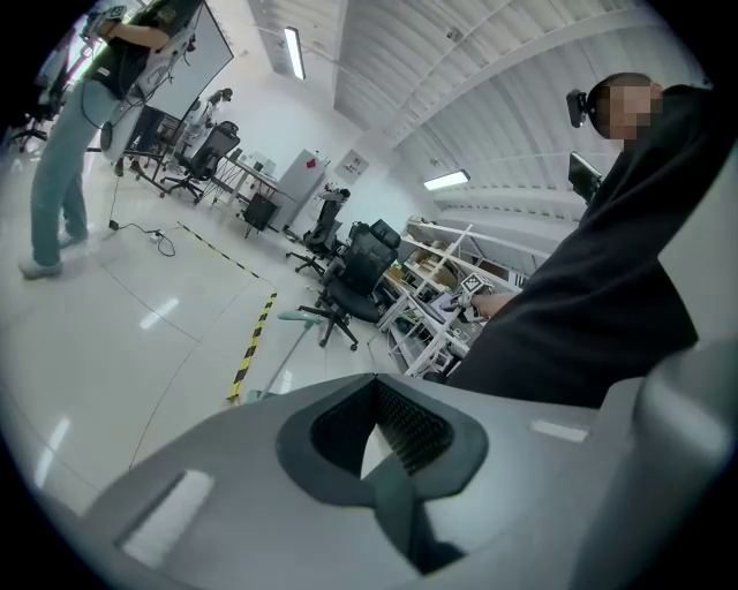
Say whether the grip at (302,318) sits closer to the lens than the surface at (424,165) does. Return a boolean.
true
Work out how far the surface at (296,235) is from the camera's viewpoint. In centimeters, please.
334 centimetres
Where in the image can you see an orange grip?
can't see any orange grip
